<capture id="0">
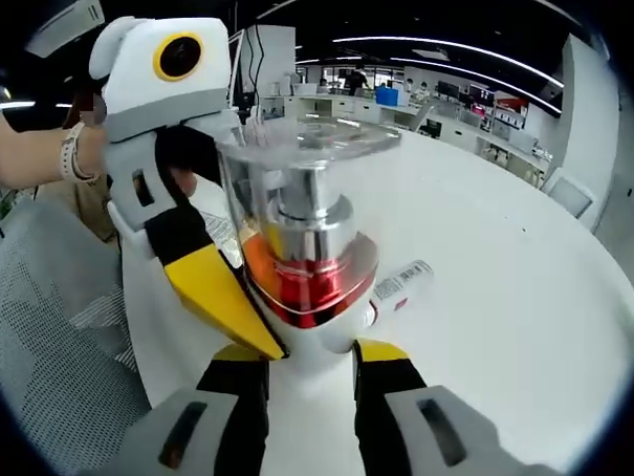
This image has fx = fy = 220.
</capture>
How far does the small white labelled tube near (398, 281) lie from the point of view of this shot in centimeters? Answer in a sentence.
Its depth is about 18.3 cm.
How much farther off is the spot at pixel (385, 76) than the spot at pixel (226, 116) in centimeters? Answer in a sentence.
The spot at pixel (385, 76) is 430.9 cm farther back.
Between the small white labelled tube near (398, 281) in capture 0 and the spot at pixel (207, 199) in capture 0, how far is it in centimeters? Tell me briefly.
Looks like 33.9 cm.
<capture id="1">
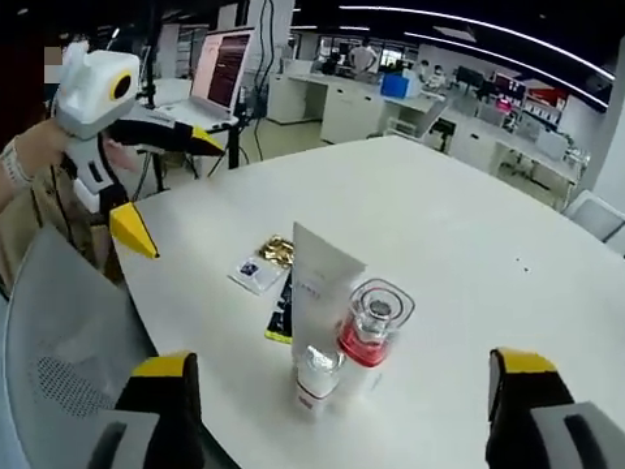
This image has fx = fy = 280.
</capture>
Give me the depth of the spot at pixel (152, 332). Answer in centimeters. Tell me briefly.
29.7 cm or so.
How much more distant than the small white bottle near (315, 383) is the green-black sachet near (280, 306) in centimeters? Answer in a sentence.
The green-black sachet near (280, 306) is 17.3 cm farther back.
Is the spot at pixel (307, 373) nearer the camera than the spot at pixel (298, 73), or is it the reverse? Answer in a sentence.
It's the spot at pixel (307, 373).
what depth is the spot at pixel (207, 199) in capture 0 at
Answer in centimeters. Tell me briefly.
Around 35.9 cm.
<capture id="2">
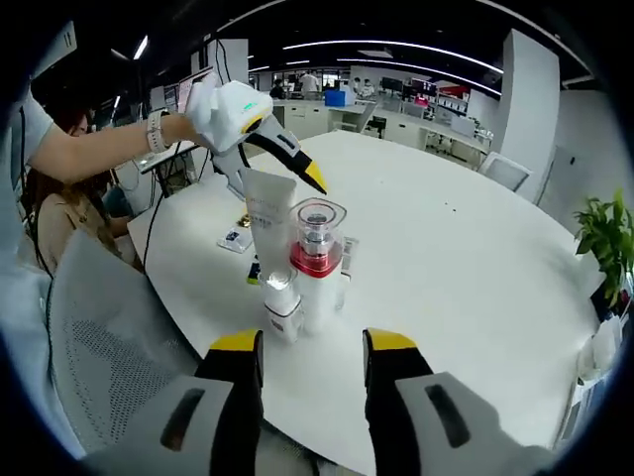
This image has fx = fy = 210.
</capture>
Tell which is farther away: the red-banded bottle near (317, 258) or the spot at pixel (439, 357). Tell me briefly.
the spot at pixel (439, 357)
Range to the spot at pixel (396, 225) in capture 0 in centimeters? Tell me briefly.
About 29.7 cm.
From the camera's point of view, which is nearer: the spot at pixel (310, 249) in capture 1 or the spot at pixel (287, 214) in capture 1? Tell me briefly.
The spot at pixel (310, 249) in capture 1, I think.
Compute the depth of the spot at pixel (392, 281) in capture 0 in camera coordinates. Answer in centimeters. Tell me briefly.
Roughly 18.4 cm from the viewpoint.
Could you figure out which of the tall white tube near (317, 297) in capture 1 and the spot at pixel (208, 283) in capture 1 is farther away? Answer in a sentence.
It's the spot at pixel (208, 283) in capture 1.
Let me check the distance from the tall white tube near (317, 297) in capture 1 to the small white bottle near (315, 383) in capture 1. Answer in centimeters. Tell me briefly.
Roughly 6.5 cm.
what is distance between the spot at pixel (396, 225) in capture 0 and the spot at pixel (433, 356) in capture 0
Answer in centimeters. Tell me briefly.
Best guess: 18.8 cm.
